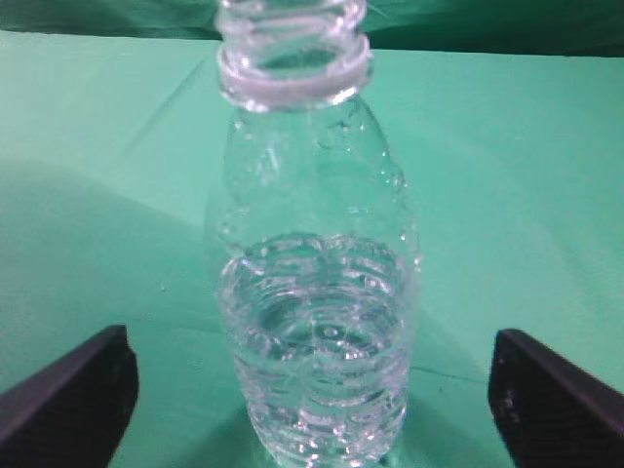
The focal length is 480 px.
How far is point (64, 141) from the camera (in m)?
0.396
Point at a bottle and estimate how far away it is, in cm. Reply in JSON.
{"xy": [310, 228], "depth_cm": 29.6}
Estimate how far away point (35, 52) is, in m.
0.541
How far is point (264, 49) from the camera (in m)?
0.486
